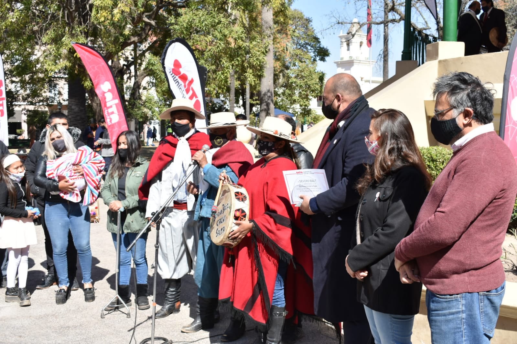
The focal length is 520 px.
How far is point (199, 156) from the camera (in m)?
4.79
